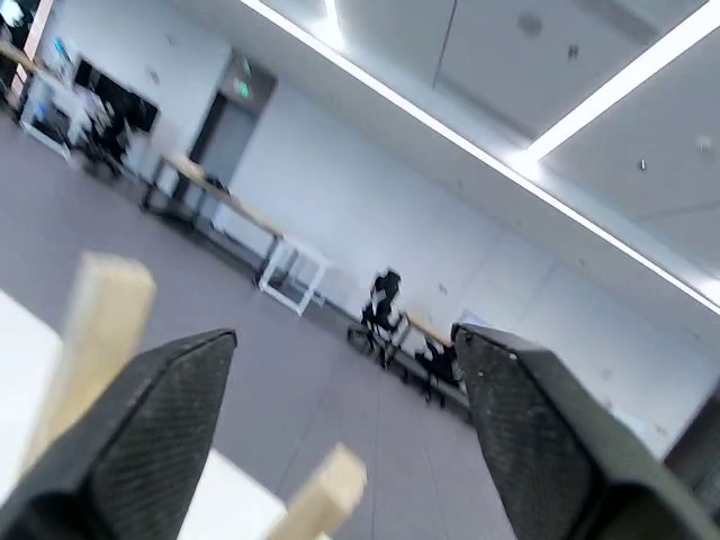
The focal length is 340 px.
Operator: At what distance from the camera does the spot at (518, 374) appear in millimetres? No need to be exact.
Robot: 68 millimetres
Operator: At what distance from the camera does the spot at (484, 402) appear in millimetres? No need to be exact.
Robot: 82 millimetres
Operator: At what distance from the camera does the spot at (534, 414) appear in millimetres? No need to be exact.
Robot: 63 millimetres
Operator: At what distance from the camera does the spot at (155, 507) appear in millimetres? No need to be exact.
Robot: 64 millimetres
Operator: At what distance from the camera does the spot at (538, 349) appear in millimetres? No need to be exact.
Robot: 72 millimetres
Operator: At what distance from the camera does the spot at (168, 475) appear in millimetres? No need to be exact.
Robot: 67 millimetres
